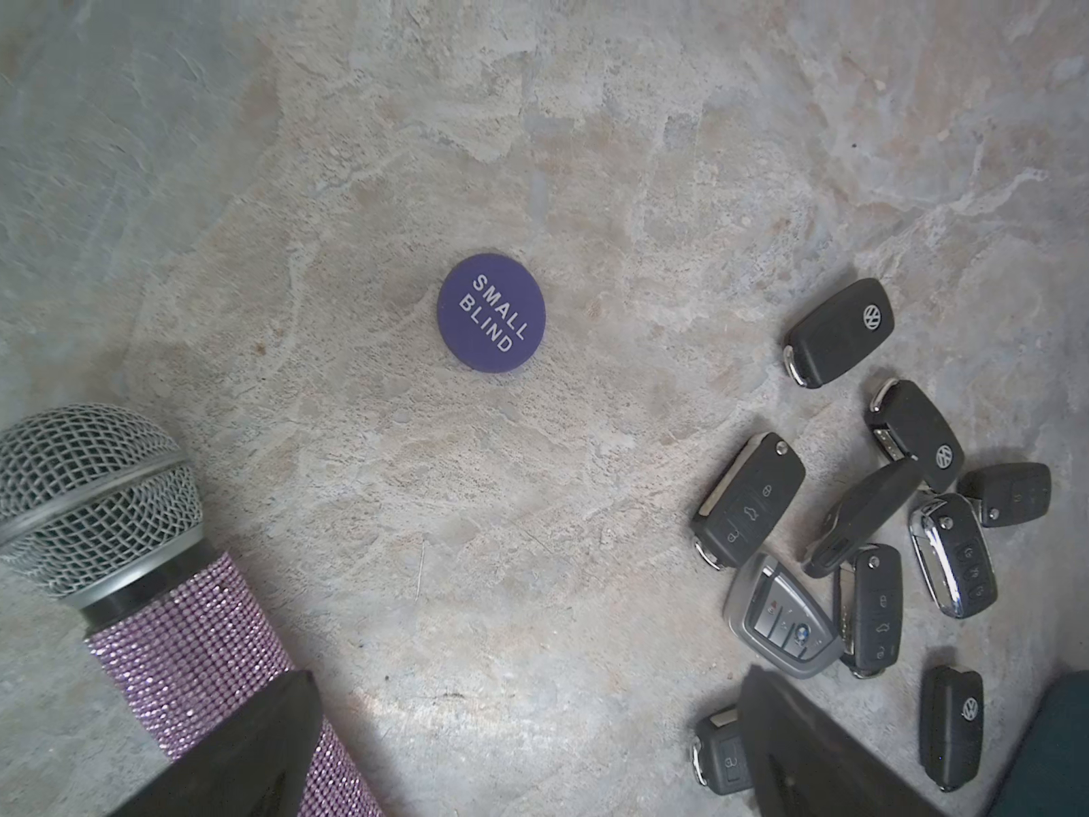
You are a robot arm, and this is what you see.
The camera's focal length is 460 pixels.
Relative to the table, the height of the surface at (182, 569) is 0.03 metres.
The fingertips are 0.10 metres off the table.
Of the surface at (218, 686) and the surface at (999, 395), the surface at (218, 686) is higher.
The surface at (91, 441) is 0.04 metres above the table.
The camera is 0.19 metres above the table.
